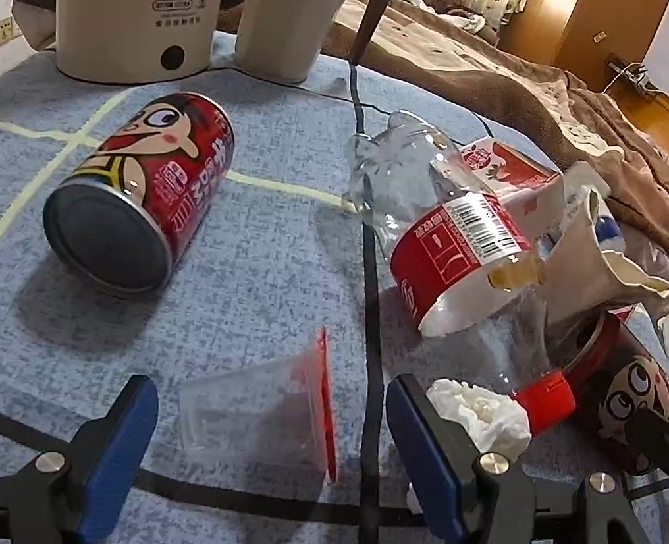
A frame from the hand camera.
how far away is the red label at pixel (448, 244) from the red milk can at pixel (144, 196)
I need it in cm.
Around 10.7 cm.
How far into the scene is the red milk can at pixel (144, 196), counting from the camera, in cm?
Around 11.1 cm.
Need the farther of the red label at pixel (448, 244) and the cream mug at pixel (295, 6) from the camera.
The cream mug.
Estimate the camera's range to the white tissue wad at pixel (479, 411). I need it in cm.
Around 11.3 cm.
